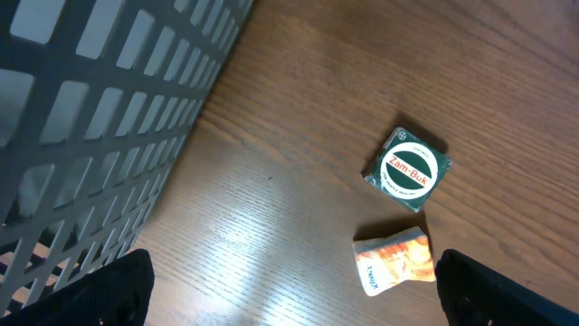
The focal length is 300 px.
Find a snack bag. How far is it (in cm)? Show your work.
Pixel: (393, 257)
Edge pixels: (359, 269), (430, 252)
Apparent span = √((430 - 359)² + (269 - 252)²) = 73 px
True span ≈ 7.2 cm
Depth = focal length · true span / apparent span = 300 · 7.2 / 73 = 29.6 cm
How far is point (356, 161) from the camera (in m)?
0.315
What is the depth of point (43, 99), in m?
0.102
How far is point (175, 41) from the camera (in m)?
0.177
